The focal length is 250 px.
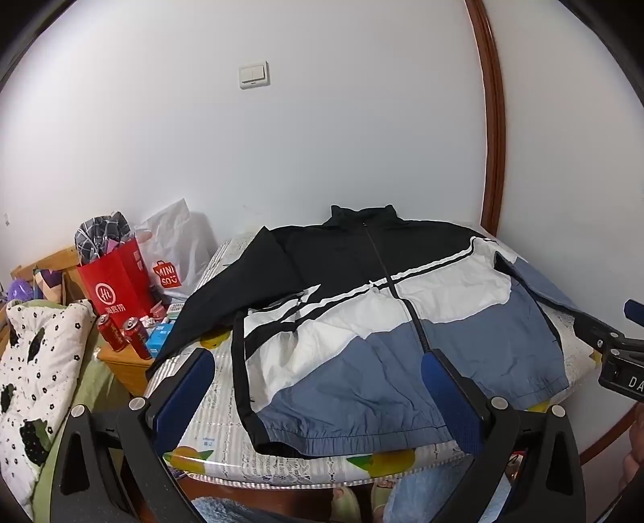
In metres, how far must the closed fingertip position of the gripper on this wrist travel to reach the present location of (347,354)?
0.205

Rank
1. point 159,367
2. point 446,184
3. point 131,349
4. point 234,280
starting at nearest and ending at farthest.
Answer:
point 159,367 < point 234,280 < point 131,349 < point 446,184

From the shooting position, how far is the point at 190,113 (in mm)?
558

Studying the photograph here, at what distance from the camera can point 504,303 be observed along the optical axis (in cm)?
36.6

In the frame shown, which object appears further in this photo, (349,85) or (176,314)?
(176,314)

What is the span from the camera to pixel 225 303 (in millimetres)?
426

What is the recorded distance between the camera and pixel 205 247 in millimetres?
752

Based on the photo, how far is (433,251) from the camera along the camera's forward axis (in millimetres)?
577

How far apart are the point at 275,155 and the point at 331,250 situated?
1.093 ft

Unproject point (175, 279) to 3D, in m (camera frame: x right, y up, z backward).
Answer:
(-0.451, -0.007, -0.691)

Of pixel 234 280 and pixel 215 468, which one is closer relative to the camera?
pixel 215 468

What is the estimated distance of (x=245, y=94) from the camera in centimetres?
54.8

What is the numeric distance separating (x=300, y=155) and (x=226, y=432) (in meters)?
0.686

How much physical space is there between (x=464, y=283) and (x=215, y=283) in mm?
522

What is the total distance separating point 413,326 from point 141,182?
907 millimetres

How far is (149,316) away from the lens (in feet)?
2.158

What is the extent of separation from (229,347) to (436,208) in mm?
752

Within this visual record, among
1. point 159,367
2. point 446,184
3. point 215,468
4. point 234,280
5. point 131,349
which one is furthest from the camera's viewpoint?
point 446,184

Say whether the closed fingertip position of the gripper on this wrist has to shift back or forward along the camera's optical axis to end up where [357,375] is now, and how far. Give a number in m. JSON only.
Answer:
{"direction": "forward", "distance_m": 0.160}

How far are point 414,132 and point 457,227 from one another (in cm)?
31.8

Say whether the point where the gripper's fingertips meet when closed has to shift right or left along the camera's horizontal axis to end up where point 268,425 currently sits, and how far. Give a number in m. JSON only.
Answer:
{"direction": "left", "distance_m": 0.051}

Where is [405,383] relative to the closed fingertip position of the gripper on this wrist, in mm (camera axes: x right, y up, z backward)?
(108, -97, -141)

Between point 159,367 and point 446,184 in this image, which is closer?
point 159,367

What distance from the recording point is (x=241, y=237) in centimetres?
74.3

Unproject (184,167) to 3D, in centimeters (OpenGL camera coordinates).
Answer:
(-42.6, 34.8, -64.8)

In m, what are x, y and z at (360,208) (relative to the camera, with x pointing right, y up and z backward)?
(0.133, 0.216, -0.752)

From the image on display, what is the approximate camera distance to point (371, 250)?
0.595m
